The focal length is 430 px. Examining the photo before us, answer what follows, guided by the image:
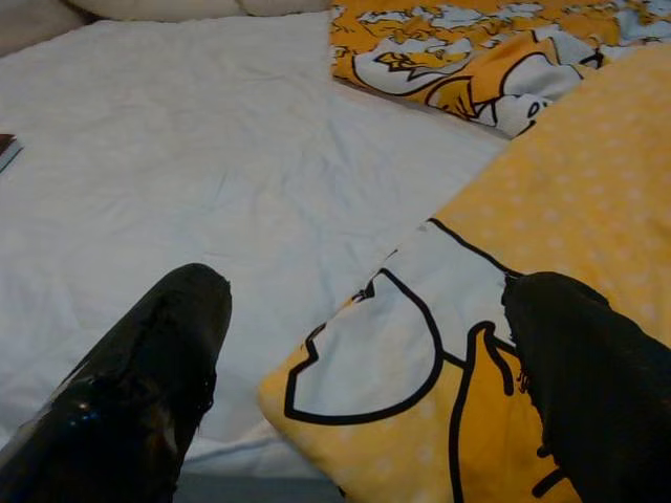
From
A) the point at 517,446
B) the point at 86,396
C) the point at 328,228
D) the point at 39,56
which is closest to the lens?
the point at 86,396

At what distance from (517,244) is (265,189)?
0.848ft

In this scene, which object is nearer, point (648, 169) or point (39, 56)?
point (648, 169)

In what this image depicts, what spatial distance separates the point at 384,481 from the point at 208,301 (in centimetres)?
21.3

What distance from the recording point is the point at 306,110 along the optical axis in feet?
2.000

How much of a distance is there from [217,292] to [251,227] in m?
0.313

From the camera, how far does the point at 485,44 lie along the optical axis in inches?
30.42

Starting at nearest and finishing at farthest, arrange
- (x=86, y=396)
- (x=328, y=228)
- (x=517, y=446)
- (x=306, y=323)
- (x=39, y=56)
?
1. (x=86, y=396)
2. (x=517, y=446)
3. (x=306, y=323)
4. (x=328, y=228)
5. (x=39, y=56)

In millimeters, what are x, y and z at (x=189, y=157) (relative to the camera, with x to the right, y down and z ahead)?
(-180, -114, 520)

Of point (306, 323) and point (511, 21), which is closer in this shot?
point (306, 323)

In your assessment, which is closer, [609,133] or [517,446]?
[517,446]

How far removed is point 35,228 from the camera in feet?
1.384

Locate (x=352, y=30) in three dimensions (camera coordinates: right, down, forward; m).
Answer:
(0.038, -0.480, 0.920)

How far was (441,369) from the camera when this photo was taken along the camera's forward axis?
10.67 inches

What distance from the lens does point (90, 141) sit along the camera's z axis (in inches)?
22.38

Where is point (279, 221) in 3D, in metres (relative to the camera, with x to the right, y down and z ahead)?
(-0.054, -0.028, 0.409)

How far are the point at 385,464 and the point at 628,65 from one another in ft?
1.550

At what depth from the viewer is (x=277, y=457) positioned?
11.20 inches

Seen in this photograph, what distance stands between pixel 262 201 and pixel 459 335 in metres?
0.245

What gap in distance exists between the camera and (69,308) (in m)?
0.343

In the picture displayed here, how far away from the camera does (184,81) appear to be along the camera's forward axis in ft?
2.453

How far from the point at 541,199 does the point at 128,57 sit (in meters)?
0.869

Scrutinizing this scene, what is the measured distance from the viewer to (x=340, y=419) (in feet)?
0.863
